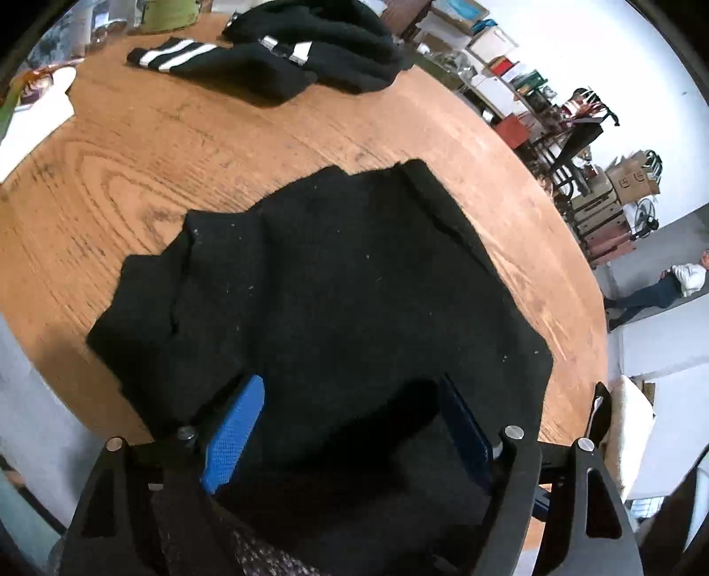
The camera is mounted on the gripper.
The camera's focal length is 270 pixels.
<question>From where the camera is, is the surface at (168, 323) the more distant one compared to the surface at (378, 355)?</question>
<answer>no</answer>
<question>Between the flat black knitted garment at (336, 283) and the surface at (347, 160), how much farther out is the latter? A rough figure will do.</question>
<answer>8 cm</answer>
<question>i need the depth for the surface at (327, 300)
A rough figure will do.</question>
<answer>14 cm</answer>
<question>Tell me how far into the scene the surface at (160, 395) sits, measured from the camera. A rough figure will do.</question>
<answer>9 cm</answer>
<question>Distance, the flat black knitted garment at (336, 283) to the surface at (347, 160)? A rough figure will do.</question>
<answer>15 cm</answer>
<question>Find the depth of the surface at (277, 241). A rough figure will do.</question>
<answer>14 cm</answer>
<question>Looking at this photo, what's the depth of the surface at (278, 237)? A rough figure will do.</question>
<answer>14 cm</answer>
